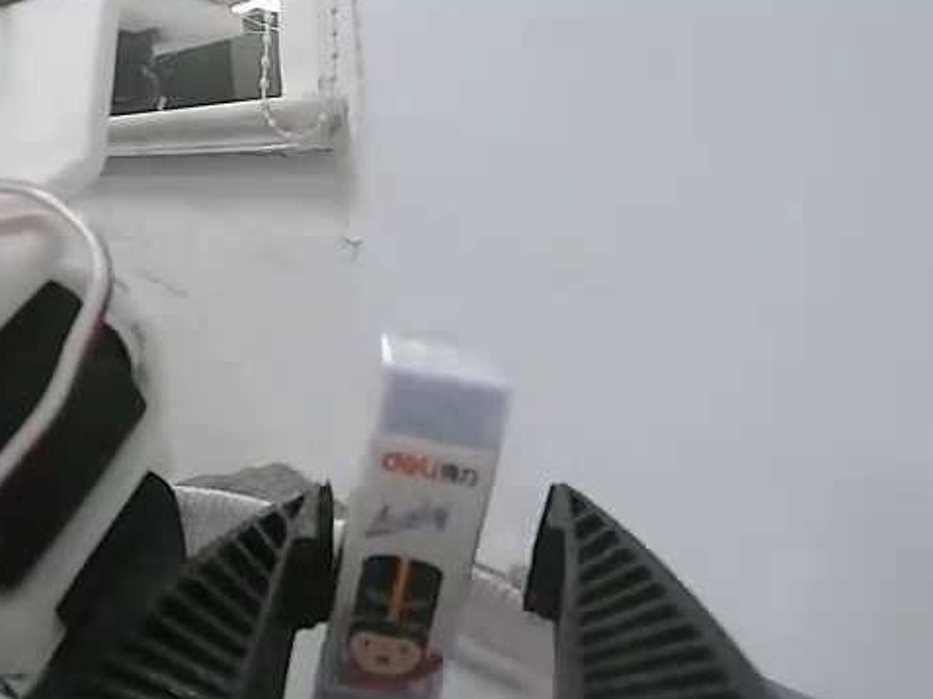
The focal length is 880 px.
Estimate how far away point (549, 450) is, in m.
0.48
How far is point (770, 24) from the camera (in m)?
0.35
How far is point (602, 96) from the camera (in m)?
0.41
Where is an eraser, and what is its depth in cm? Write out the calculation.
Pixel: (426, 545)
Edges: (340, 565), (464, 592)
Size in pixels = sqrt((464 - 340)^2 + (592 - 565)^2) = 127 px
Physical size: about 1.7 cm
Distance from the camera = focal length * physical size / size in pixels = 880 * 1.7 / 127 = 11.8 cm
